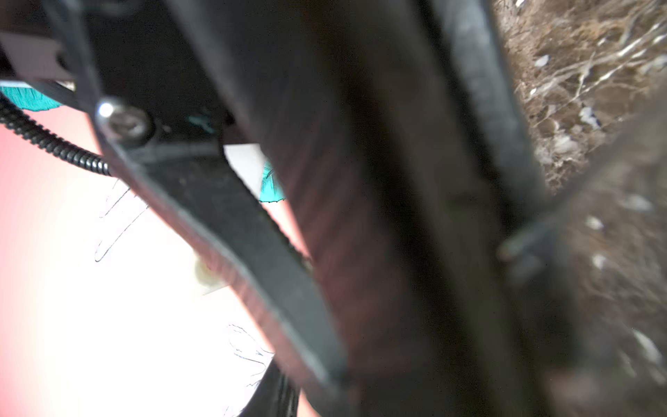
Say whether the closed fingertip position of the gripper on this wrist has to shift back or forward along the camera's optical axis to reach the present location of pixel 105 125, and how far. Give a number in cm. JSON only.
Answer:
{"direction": "back", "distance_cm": 5.7}

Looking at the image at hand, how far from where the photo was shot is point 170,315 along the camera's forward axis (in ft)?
1.626

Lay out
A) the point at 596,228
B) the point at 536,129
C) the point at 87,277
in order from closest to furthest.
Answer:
the point at 596,228
the point at 536,129
the point at 87,277

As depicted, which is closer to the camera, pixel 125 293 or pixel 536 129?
pixel 536 129

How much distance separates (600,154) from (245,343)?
1.928ft

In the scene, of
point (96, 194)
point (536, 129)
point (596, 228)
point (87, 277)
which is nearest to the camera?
point (596, 228)

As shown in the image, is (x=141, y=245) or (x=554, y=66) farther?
(x=141, y=245)

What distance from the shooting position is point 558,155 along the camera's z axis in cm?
15.5

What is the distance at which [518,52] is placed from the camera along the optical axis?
177 millimetres

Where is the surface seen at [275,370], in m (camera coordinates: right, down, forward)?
(-0.015, 0.045, 0.067)

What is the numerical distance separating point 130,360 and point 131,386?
0.042 m

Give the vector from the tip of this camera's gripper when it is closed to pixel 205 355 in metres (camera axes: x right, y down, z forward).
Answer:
(-0.252, 0.246, 0.388)

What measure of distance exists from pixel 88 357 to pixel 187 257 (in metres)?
0.228

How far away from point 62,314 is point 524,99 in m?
0.784

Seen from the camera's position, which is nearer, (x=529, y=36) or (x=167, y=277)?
(x=529, y=36)

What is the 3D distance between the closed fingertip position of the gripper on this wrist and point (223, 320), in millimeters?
512

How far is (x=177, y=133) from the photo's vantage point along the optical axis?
44 millimetres

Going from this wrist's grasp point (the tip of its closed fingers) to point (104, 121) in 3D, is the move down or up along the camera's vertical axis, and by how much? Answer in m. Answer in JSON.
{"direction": "up", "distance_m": 0.063}

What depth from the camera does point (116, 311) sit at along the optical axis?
48.1cm

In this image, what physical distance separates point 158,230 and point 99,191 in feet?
0.547

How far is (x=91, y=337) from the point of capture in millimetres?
458

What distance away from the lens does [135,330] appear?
1.559 ft

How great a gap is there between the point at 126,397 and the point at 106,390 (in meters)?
0.038

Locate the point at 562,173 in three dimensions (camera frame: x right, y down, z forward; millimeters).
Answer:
(154, -18, 153)

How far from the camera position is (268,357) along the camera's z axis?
0.502 m

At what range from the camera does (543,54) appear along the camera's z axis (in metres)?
0.161

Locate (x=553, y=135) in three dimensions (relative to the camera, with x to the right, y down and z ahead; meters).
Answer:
(0.153, -0.042, 0.158)
